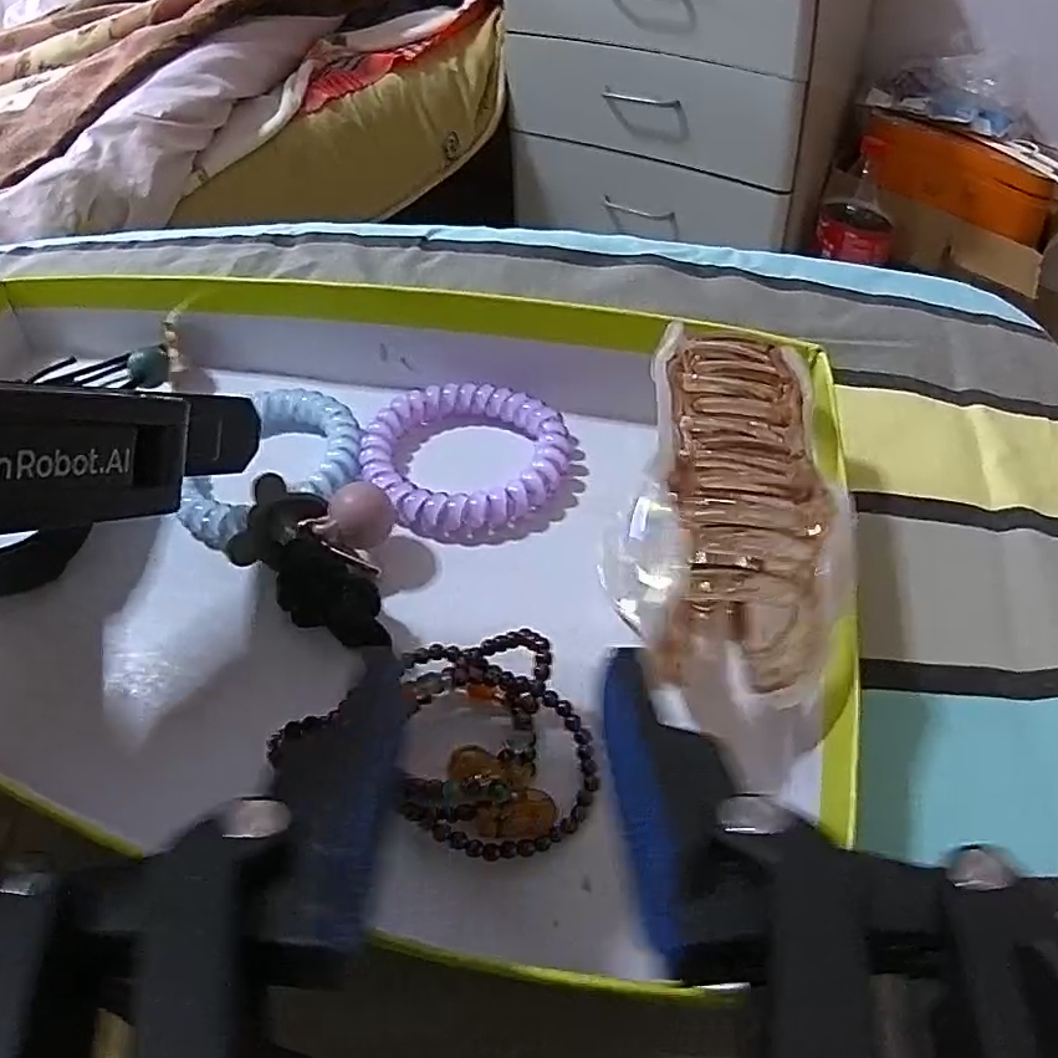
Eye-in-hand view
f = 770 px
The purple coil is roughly 5.2 cm across.
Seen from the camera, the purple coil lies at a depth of 17.9 cm.
